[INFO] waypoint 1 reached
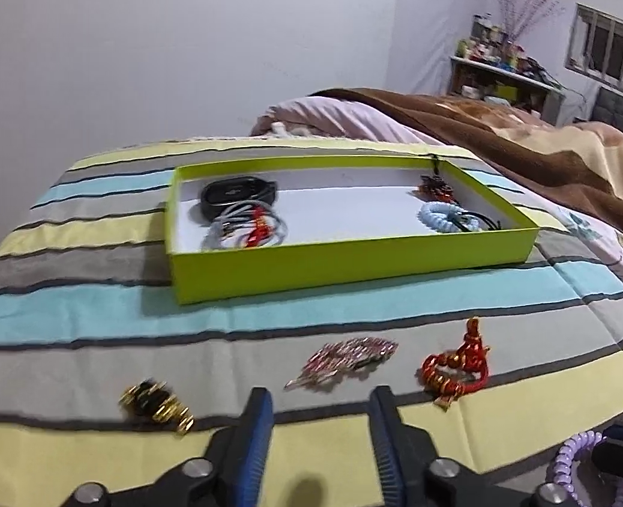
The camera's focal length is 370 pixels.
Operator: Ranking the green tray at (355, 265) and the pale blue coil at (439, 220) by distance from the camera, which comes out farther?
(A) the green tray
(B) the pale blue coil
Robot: B
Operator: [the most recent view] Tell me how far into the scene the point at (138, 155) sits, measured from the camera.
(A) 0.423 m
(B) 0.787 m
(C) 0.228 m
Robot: A
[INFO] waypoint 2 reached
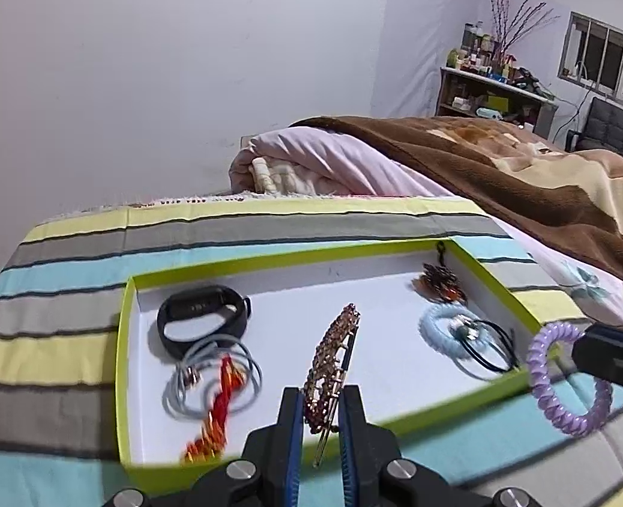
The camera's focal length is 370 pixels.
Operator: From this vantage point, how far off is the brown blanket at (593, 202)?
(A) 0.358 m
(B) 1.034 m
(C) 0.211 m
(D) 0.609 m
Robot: D
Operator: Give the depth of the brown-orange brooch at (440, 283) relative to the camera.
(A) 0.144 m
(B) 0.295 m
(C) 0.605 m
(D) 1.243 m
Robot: B
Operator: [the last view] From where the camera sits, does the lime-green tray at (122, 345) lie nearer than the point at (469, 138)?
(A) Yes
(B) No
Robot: A
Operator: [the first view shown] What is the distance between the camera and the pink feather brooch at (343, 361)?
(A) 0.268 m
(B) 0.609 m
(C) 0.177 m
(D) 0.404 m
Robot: C
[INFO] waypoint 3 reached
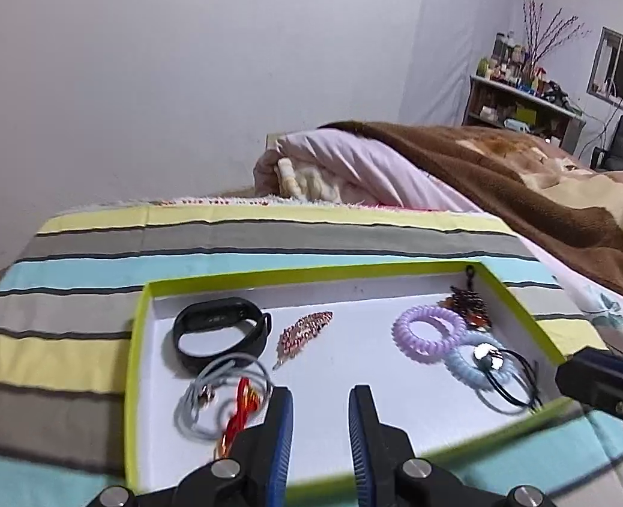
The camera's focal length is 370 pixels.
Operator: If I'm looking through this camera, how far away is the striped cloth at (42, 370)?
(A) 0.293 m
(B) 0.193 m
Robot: B
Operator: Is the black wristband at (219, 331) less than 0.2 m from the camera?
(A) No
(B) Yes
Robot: A
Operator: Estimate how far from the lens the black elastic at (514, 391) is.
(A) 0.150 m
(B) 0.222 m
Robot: B
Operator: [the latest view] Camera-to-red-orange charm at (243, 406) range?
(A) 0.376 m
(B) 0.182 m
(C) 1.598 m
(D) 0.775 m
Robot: B
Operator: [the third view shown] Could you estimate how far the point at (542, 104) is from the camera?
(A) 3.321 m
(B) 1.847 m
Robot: B
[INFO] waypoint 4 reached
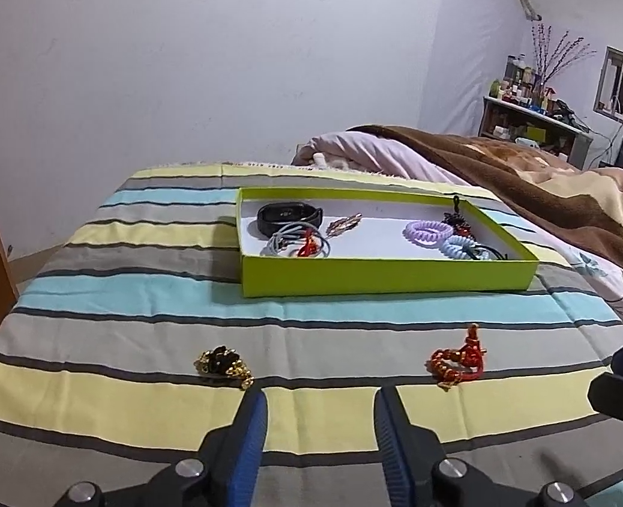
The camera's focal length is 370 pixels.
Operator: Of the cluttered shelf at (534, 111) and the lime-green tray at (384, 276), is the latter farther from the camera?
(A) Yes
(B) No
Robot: B
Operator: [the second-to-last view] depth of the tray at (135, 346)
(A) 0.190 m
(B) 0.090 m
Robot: A
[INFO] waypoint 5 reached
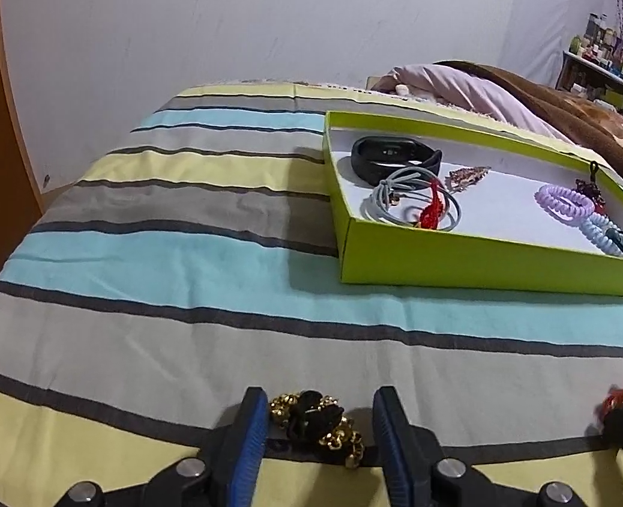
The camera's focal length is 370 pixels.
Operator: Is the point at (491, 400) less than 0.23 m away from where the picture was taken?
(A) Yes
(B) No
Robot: A
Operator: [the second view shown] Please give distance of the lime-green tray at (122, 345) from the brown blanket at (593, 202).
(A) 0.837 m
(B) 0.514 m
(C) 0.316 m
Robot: A
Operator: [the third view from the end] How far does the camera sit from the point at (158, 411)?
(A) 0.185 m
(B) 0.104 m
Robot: A
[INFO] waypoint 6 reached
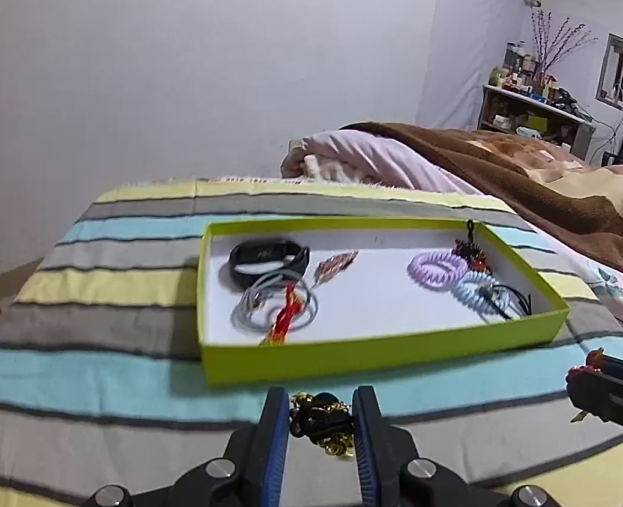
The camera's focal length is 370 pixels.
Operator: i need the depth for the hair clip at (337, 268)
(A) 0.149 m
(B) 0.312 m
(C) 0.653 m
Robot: B
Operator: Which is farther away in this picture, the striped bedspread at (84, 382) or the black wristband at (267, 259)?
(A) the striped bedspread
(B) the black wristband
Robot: B
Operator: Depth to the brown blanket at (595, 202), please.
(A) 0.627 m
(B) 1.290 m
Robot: A
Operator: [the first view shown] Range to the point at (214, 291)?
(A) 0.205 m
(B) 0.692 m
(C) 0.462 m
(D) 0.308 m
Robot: A
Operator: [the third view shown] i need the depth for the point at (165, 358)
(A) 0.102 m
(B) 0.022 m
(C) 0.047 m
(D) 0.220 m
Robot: D
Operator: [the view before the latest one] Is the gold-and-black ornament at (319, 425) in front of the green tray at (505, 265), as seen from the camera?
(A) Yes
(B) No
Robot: A
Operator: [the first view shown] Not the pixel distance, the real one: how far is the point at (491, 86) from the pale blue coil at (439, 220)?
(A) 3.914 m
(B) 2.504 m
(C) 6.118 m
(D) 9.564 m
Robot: B
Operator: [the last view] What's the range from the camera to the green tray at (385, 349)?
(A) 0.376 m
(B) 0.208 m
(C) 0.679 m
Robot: B
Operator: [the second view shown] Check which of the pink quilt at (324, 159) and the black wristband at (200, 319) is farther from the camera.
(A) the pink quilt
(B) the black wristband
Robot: A
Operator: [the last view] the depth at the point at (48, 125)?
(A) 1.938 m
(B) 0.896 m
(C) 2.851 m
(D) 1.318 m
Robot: B
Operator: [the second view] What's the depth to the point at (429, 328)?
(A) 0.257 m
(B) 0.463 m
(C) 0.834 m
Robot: A
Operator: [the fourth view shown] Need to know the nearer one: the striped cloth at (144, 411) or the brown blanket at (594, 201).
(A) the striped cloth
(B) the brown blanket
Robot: A
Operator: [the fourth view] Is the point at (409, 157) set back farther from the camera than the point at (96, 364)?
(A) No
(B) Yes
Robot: B
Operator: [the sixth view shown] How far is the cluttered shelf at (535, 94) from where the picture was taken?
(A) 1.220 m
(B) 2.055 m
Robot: B
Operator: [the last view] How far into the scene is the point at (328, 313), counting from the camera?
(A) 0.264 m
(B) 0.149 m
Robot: A
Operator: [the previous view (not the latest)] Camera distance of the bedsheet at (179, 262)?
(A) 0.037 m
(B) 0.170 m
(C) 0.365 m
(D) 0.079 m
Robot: B
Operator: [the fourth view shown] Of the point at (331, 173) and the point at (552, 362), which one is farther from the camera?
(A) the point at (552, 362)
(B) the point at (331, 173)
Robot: B
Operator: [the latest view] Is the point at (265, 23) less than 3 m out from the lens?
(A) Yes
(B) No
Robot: A
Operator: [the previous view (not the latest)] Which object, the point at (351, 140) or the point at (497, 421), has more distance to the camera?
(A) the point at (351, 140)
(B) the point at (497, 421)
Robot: A
